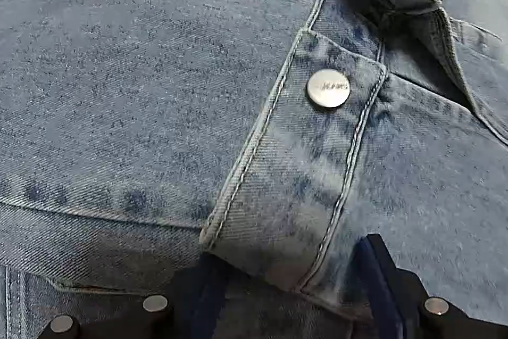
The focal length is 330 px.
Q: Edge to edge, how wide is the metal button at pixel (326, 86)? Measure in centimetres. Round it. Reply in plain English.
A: The physical width of the metal button at pixel (326, 86) comes out to 2 cm.
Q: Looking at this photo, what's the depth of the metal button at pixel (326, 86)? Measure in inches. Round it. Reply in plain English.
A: From the viewpoint of this photo, the metal button at pixel (326, 86) is 5 in away.
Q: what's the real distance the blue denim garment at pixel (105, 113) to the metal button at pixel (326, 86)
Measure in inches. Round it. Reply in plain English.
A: Measured point to point, the blue denim garment at pixel (105, 113) and the metal button at pixel (326, 86) are 4 in apart.
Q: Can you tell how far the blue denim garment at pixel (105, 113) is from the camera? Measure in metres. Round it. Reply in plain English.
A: The distance from the camera to the blue denim garment at pixel (105, 113) is 0.12 m.
